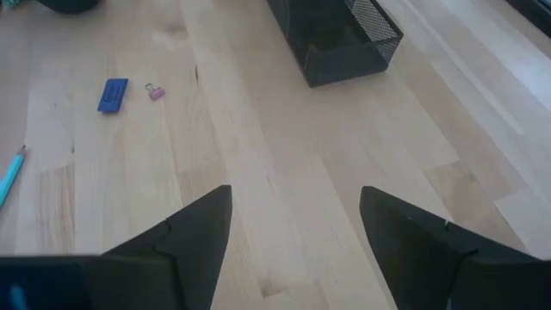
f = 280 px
- Must the jaws be moved left so they line up with the teal pencil located at (14, 168)? Format: JSON
- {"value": true}
- tcp to the teal pencil located at (14, 168) along the approach axis, how far
In centimetres, please. Roughly is fine. Format: JSON
- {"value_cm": 15}
